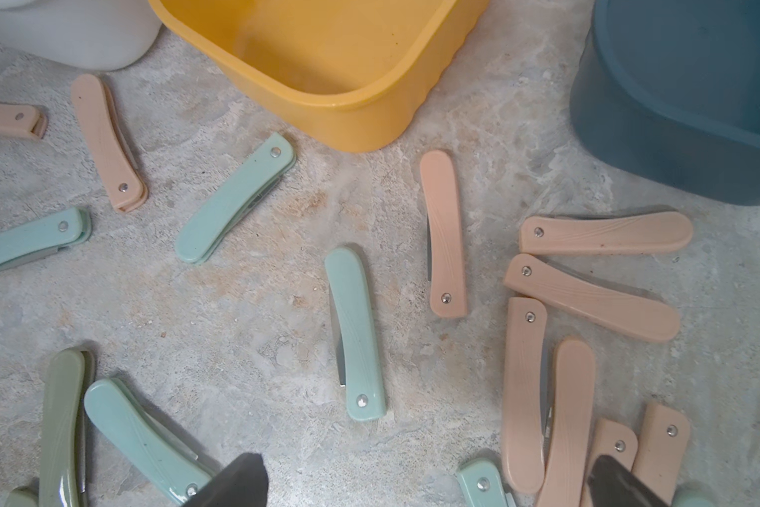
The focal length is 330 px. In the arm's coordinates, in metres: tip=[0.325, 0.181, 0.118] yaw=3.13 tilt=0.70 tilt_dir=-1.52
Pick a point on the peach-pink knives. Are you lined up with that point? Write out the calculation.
Peach-pink knives: pixel (564, 426)
Going straight down, the gripper lands at: (435, 411)
Offset right in the picture: about 0.072 m
Offset up in the picture: about -0.005 m
Picture right, in the arm's axes = (cos(yaw), sin(yaw)) = (cos(3.13), sin(3.13)) = (-1.000, 0.012)
Picture up, in the arm's axes = (-sin(yaw), cos(yaw)) = (-0.012, -1.000)
Move = offset right * picture right + offset up * picture up = 0.072 * (-1.000, 0.012) + (-0.005) * (-0.012, -1.000) = (-0.072, 0.006) m
Target = tip + move = (0.325, 0.181) + (-0.072, 0.006) = (0.253, 0.187) m
Length of the move = sqrt((-0.072)^2 + 0.006^2) = 0.072 m
Lined up (within 0.02 m)? 0.072 >= 0.02, so no
